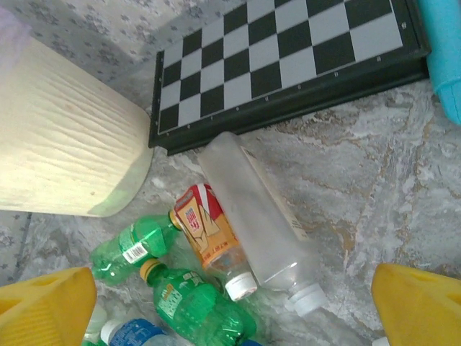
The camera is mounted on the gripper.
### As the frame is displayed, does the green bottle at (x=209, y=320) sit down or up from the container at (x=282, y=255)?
down

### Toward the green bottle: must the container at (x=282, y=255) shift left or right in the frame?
left

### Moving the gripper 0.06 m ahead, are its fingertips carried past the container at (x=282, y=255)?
No.

